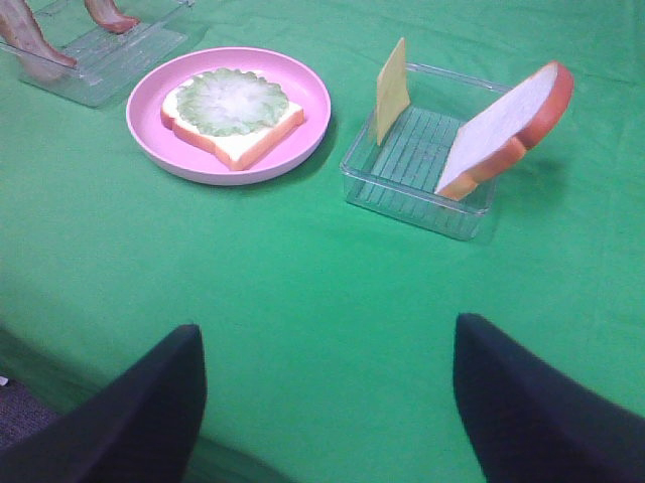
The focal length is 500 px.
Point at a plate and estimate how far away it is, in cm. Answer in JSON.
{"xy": [179, 158], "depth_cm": 49.6}
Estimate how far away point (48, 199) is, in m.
0.46
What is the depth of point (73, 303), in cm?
39.5
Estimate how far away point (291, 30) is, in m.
0.68
